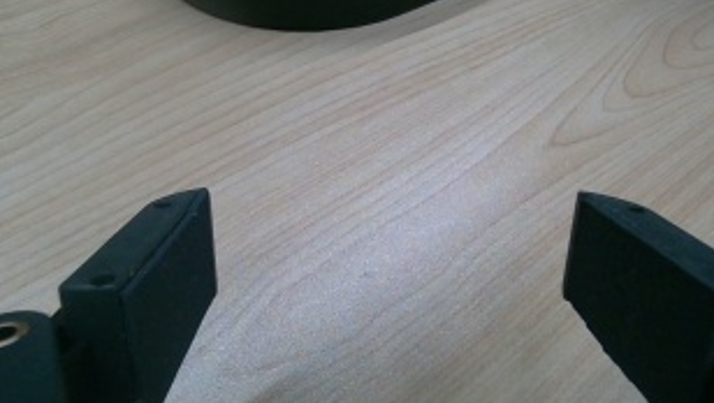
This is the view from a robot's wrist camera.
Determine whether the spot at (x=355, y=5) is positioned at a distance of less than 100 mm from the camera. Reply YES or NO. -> NO
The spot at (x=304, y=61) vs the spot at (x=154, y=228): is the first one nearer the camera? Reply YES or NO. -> NO
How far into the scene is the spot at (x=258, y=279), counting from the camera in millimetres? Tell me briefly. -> Its depth is about 139 mm.
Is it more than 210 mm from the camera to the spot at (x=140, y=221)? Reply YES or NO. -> NO
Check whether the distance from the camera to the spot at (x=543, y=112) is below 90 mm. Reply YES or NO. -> NO
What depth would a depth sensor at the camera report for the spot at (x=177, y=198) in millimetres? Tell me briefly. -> Maybe 93 mm.
